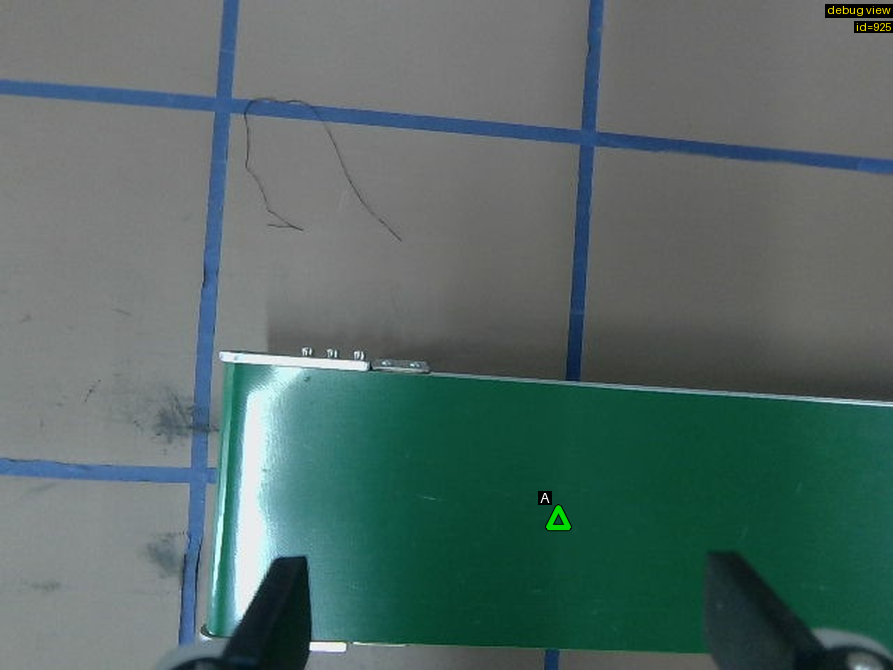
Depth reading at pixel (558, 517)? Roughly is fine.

about 14 inches

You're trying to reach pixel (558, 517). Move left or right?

right

